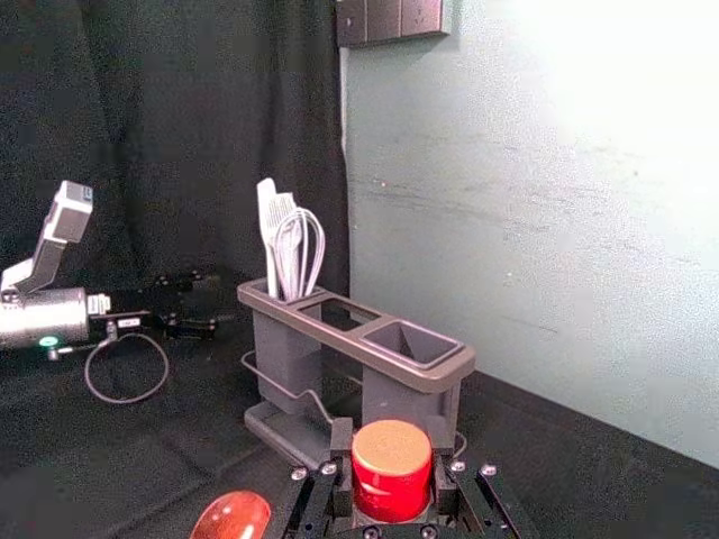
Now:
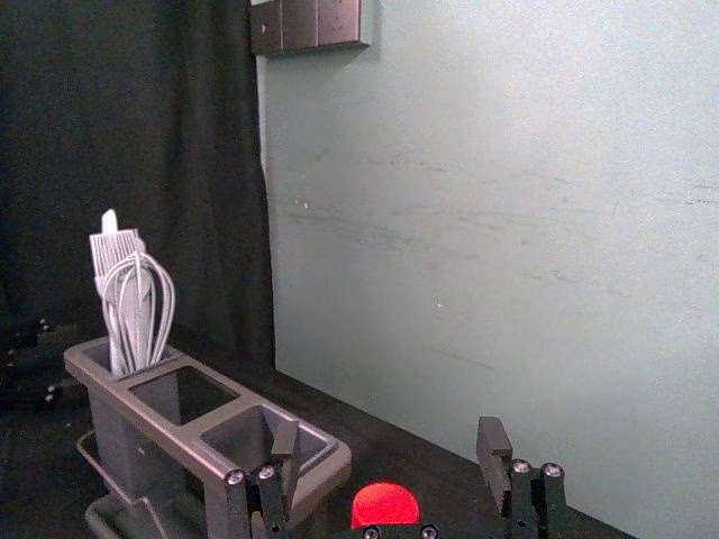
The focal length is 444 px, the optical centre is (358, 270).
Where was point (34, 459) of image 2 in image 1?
[191, 380]
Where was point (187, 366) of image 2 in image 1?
[332, 298]
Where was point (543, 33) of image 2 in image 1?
[620, 16]
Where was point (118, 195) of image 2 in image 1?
[221, 176]
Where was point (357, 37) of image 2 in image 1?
[439, 27]
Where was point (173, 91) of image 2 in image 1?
[268, 82]
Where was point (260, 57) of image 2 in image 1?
[343, 49]
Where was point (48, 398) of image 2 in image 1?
[211, 327]
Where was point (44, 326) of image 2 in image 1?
[196, 275]
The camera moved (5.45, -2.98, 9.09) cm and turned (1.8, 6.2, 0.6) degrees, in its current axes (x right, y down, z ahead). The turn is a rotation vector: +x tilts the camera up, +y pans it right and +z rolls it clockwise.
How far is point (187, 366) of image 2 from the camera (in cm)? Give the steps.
Match in image 1: (332, 298)
Lens distortion: small
With the camera's turn undone = (332, 298) rotated by (-1.8, -6.2, -0.6) degrees = (284, 313)
Parallax in x = 284 − 187 = 97 px
Pixels from centre = 284 − 358 = -74 px
Depth = (focal length × move right − pixels from centre × move ahead) ÷ parallax = (444 × 5.45 − (-74) × 9.09) ÷ 97 = (2419.8 − (-672.66)) ÷ 97 = 3092.46 ÷ 97 = 31.9 cm
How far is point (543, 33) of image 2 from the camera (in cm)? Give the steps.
Match in image 1: (620, 16)
Lens distortion: small
With the camera's turn undone = (620, 16) rotated by (-1.8, -6.2, -0.6) degrees = (553, 45)
Parallax in y = 45 − 33 = 12 px
Pixels from centre = 45 − 270 = -225 px
Depth = (focal length × move down − pixels from centre × move ahead) ÷ parallax = (444 × (-2.98) − (-225) × 9.09) ÷ 12 = (-1323.12 − (-2045.25)) ÷ 12 = 722.13 ÷ 12 = 60.2 cm
